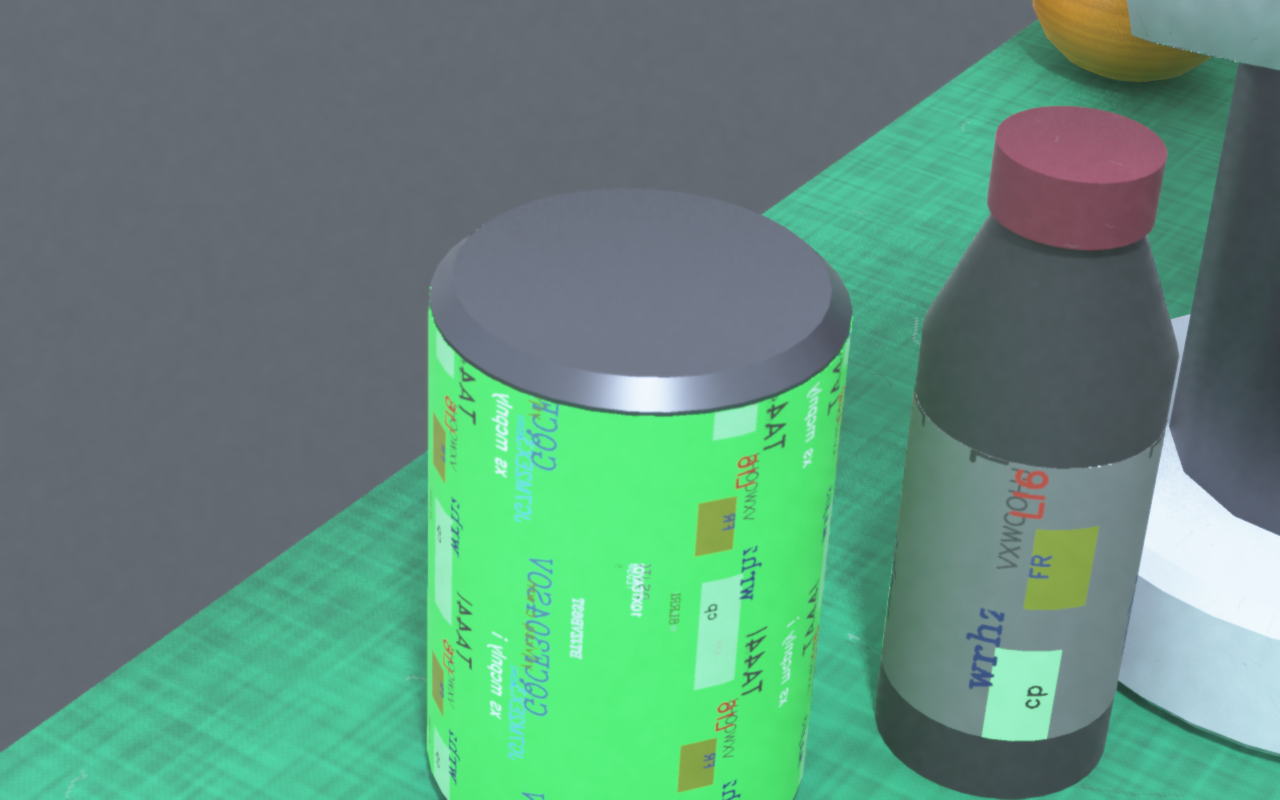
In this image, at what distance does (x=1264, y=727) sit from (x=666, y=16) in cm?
235.4

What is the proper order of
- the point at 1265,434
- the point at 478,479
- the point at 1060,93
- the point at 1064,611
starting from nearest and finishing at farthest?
1. the point at 478,479
2. the point at 1064,611
3. the point at 1265,434
4. the point at 1060,93

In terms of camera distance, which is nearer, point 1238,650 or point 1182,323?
point 1238,650

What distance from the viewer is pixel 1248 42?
47.0 centimetres

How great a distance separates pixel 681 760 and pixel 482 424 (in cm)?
7.5

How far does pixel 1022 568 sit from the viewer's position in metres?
0.47

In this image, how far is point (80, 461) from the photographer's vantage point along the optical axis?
202.1 centimetres

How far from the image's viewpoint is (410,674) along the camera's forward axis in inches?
20.47

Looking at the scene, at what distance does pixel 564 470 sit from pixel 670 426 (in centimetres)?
2.0

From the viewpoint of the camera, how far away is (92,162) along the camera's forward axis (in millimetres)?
2450

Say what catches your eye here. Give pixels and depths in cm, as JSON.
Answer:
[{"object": "bottle", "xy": [1031, 465], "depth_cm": 45.4}]

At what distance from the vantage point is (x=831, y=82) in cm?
268.2

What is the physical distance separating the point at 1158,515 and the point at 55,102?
7.135 feet

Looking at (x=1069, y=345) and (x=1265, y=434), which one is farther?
(x=1265, y=434)

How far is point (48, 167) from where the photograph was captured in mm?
2437

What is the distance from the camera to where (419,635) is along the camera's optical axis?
0.53 meters

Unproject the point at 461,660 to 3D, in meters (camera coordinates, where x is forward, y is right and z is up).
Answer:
(0.458, -0.032, -0.047)

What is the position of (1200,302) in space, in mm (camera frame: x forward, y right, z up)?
(525, 116, 20)
